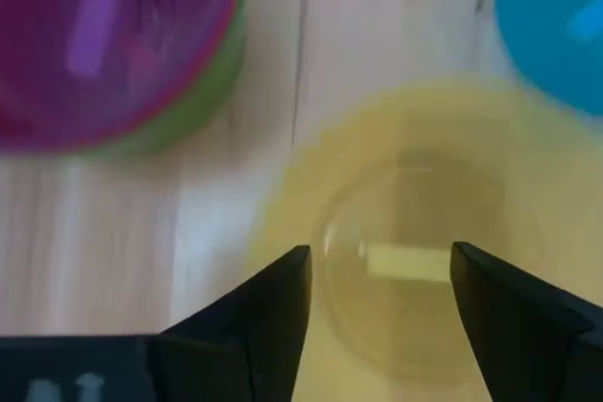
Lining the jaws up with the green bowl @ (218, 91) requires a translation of 6.1 centimeters to the left and 4.2 centimeters up.
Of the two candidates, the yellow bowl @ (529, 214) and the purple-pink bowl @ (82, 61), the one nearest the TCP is the yellow bowl.
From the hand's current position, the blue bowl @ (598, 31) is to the right.
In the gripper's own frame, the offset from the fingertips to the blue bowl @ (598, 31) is 10.1 centimeters to the right, 6.6 centimeters up and 8.3 centimeters forward.
